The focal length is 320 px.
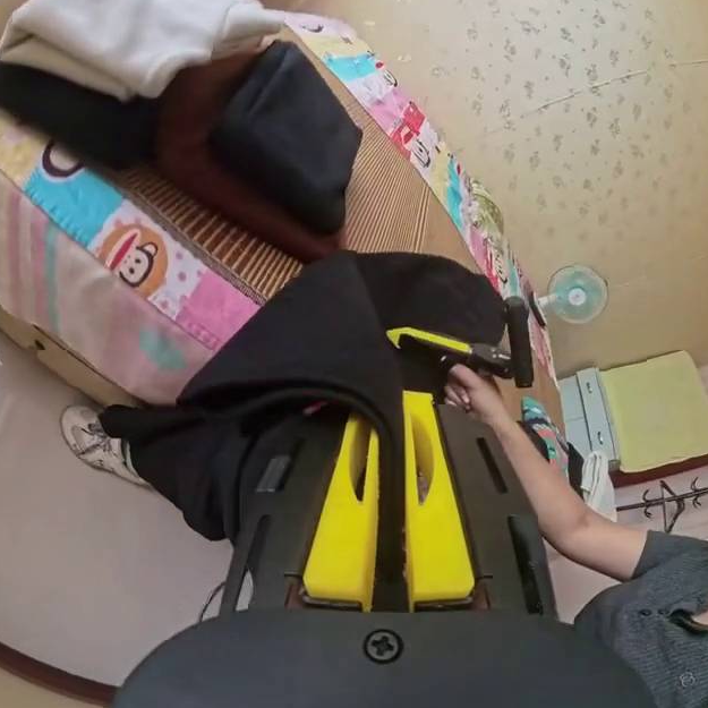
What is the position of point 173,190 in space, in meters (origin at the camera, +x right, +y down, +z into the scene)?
(-0.205, -0.185, 0.308)

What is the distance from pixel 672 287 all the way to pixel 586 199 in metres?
1.02

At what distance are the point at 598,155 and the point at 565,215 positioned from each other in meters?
0.42

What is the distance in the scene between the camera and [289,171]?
0.33m

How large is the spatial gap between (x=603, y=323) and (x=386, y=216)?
222.6 cm

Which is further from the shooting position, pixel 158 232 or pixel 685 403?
pixel 685 403

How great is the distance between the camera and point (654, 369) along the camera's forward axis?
76.26 inches

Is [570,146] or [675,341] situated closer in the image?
[570,146]

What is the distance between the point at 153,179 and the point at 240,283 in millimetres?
160

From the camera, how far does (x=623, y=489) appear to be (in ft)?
6.06

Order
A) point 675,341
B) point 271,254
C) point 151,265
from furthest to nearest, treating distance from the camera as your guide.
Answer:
point 675,341, point 271,254, point 151,265

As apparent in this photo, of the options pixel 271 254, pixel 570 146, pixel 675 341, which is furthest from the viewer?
pixel 675 341

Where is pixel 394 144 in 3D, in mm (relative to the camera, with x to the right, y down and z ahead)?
(107, -670, 899)

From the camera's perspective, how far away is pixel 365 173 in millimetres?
676

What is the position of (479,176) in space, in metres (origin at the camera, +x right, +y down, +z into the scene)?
(0.651, -1.002, 1.530)

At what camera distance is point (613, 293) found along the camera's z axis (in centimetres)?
175.9

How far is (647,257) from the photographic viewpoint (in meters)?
1.48

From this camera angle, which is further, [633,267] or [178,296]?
[633,267]

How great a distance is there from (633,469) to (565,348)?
3.716 feet

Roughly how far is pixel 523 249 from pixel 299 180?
6.144 ft

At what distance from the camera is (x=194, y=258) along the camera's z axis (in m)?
0.32

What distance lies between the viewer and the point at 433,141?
127.5 cm

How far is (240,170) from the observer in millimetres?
310
